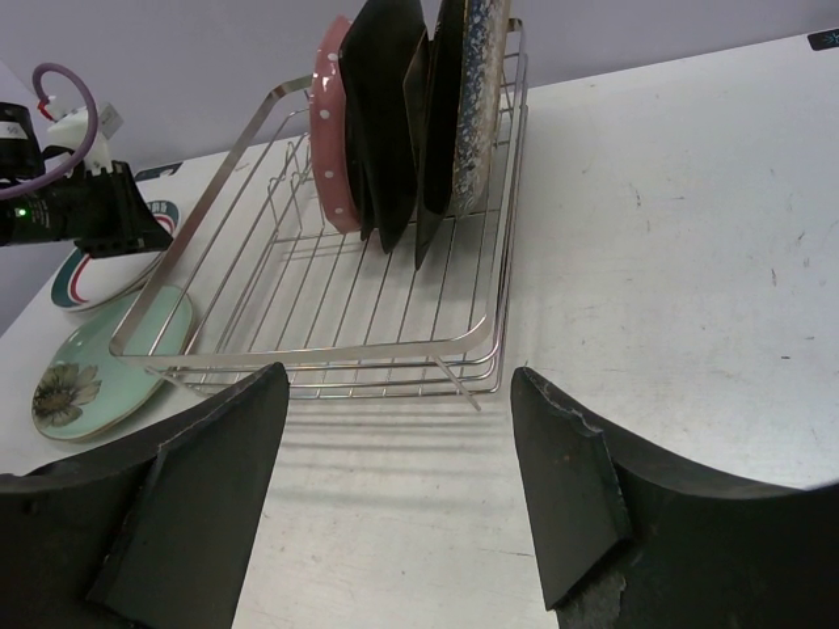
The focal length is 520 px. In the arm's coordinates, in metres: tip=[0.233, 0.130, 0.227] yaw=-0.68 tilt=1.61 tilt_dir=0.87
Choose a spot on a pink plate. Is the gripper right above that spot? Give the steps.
Pink plate: pixel (328, 105)
Spot straight below the gripper: (538, 579)
Error right in the picture: about -0.087 m
Error up in the picture: about 0.311 m
Picture right, in the arm's axes = (cos(yaw), sin(yaw)) = (cos(-0.68), sin(-0.68)) = (0.778, -0.629)
Picture up, in the arm's axes = (-sin(yaw), cos(yaw)) = (0.629, 0.778)
Move = error right * picture right + error up * picture up = -0.087 * (0.778, -0.629) + 0.311 * (0.629, 0.778) = (0.128, 0.297) m
New position = tip + move = (0.233, 0.130) + (0.128, 0.297) = (0.361, 0.427) m
Distance to move = sqrt(0.128^2 + 0.297^2) = 0.323 m
Lined up (within 0.02 m)? 0.323 >= 0.02, so no
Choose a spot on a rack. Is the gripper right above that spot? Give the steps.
Rack: pixel (283, 288)
Spot straight below the gripper: (538, 579)
Error right in the picture: about -0.226 m
Error up in the picture: about 0.307 m
Picture right, in the arm's axes = (cos(yaw), sin(yaw)) = (cos(-0.68), sin(-0.68)) = (0.778, -0.629)
Picture up, in the arm's axes = (-sin(yaw), cos(yaw)) = (0.629, 0.778)
Move = error right * picture right + error up * picture up = -0.226 * (0.778, -0.629) + 0.307 * (0.629, 0.778) = (0.017, 0.381) m
New position = tip + move = (0.233, 0.130) + (0.017, 0.381) = (0.250, 0.511) m
Distance to move = sqrt(0.017^2 + 0.381^2) = 0.381 m
Lined up (within 0.02 m)? 0.381 >= 0.02, so no
